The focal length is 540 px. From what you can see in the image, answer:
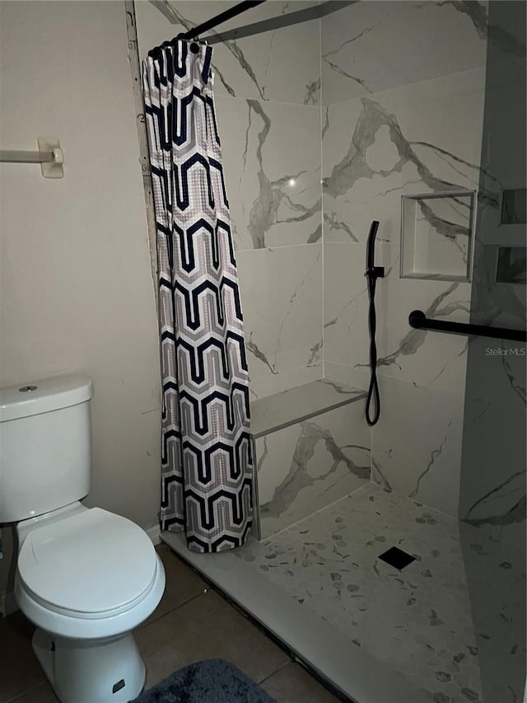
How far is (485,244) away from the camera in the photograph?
6.05 ft

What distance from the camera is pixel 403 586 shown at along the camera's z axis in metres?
1.97

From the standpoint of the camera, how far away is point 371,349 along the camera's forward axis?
246 cm

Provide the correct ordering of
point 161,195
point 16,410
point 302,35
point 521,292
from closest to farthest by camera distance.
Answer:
point 521,292, point 16,410, point 161,195, point 302,35

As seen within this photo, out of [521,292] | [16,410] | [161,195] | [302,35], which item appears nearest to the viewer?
[521,292]

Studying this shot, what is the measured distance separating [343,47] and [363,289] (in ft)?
3.44

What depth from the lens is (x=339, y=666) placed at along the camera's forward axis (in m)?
1.63

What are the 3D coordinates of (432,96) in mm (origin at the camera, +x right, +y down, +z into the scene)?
(639, -961, 2021)

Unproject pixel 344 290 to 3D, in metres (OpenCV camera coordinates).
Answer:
(0.39, -0.29, 2.56)

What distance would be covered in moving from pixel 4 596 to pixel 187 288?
51.2 inches

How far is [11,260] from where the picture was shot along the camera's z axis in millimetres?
1763

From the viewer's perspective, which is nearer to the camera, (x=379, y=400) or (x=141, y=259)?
(x=141, y=259)

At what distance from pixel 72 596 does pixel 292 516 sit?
1144mm

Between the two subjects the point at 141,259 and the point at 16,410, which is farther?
the point at 141,259

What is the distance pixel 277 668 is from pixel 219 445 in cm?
77

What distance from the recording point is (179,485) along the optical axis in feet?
7.39

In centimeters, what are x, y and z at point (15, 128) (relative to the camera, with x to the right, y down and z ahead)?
(-79, -71, 171)

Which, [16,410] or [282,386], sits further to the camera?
[282,386]

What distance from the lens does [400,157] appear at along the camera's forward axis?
218cm

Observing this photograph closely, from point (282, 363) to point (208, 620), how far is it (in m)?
1.17

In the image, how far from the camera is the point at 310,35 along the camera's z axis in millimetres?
2373

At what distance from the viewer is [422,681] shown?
1.59 metres

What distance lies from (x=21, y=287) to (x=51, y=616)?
1.02 m
